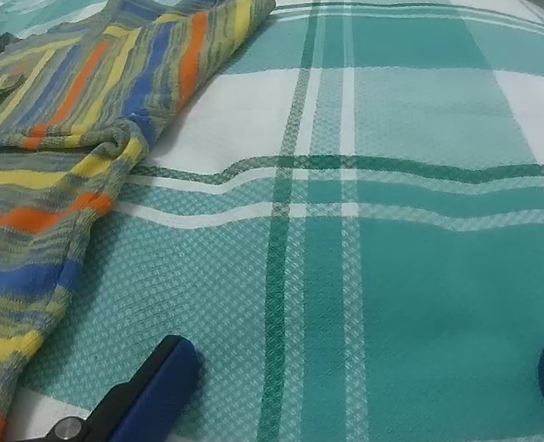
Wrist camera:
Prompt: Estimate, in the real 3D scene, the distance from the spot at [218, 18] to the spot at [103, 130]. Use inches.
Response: It's about 4.4in.

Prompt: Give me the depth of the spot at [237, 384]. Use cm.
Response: Somewhere near 9.0cm.

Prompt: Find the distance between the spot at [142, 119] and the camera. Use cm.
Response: About 15.8cm.

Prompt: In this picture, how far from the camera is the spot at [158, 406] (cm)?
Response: Roughly 8.1cm from the viewpoint.

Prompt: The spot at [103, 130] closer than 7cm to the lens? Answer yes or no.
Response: no

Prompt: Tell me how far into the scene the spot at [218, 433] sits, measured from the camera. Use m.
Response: The camera is 0.083m from the spot at [218, 433].

